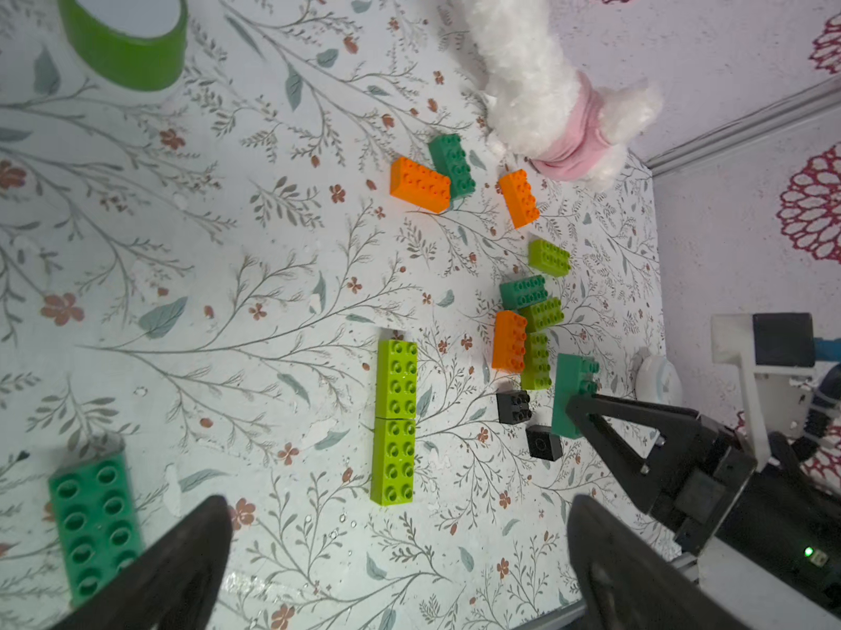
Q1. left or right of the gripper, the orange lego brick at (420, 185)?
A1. right

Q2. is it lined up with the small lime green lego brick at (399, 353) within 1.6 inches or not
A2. nope

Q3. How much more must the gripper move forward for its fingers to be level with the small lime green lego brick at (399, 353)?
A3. 7.9 inches

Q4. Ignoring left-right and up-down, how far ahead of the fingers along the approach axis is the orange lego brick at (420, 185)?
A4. 11.9 inches

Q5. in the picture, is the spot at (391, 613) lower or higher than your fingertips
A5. lower

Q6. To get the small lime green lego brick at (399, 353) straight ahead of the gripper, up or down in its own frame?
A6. down

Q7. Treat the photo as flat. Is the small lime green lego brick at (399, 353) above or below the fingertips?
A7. above

